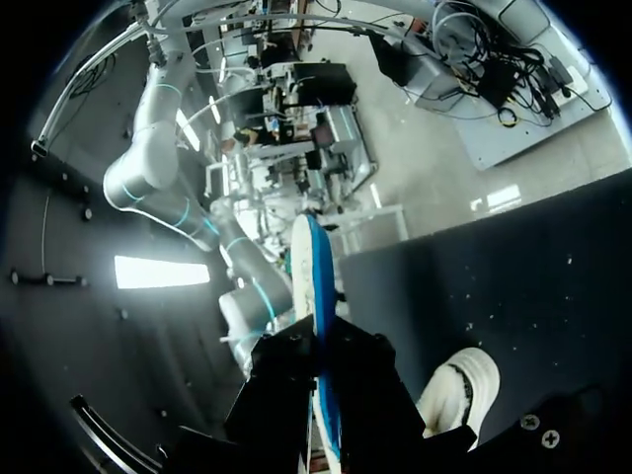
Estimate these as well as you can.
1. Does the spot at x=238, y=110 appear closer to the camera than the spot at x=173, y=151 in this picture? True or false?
False.
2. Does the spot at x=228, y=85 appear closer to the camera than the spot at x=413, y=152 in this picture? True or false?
False.
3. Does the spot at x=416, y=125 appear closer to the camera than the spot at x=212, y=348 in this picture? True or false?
True.
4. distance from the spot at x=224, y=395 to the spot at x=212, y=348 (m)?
1.29 m.
